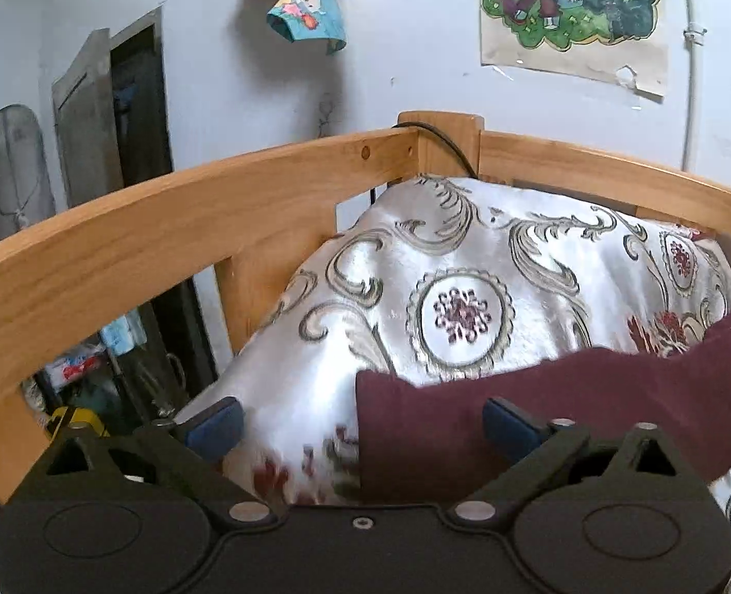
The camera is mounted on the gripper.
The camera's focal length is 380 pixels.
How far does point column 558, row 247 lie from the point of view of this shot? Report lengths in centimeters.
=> 26.7 centimeters
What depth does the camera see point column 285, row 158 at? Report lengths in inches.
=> 9.9 inches
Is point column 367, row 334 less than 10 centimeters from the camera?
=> no
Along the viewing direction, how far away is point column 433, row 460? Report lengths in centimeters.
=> 15.1 centimeters
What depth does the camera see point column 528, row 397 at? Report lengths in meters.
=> 0.180 meters
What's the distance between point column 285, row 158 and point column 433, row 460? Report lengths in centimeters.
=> 21.0 centimeters
